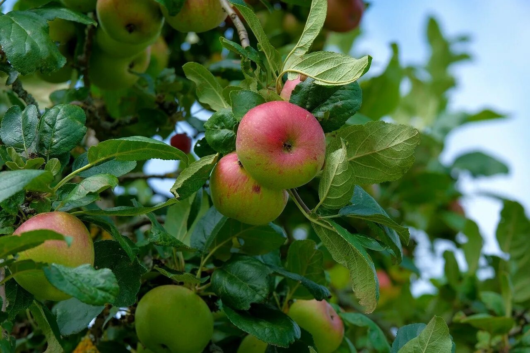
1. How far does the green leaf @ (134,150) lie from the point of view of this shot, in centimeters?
69.5cm
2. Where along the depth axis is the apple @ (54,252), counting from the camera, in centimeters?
65.0cm
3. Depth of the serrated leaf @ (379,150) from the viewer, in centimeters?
72.4cm
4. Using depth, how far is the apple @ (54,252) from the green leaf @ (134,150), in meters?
0.105m
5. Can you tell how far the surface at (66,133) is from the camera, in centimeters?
72.1cm
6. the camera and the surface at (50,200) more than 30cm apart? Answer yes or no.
yes
